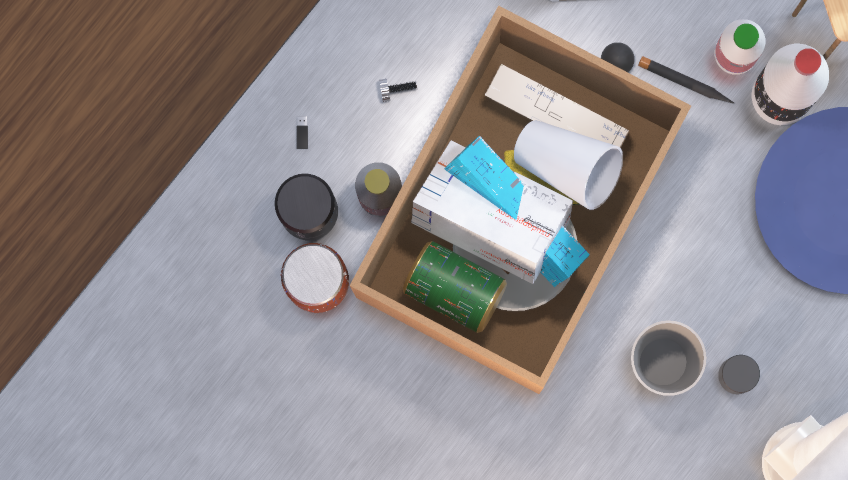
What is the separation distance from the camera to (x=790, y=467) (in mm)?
3654

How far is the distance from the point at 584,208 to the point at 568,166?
20.6 cm

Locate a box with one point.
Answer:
[551, 107]

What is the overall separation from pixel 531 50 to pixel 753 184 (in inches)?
13.07

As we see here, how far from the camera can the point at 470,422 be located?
378.8 cm

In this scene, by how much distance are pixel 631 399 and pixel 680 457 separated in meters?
0.10

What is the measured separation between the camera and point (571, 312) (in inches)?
149.43

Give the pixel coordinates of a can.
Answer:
(306,206)

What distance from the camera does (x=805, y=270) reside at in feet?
12.40

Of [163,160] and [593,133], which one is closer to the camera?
[593,133]

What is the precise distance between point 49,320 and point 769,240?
1.20 metres

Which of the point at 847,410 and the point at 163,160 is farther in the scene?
the point at 163,160

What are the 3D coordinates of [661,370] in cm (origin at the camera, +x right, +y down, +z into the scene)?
(29.8, 16.4, 378.7)

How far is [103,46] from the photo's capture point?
448.3cm

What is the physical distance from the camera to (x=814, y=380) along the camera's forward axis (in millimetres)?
3787

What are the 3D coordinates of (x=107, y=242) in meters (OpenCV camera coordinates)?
(-0.467, 0.004, 4.458)

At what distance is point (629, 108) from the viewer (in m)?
3.80

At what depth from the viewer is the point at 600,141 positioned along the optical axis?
11.894 ft

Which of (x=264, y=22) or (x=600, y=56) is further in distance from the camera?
(x=264, y=22)
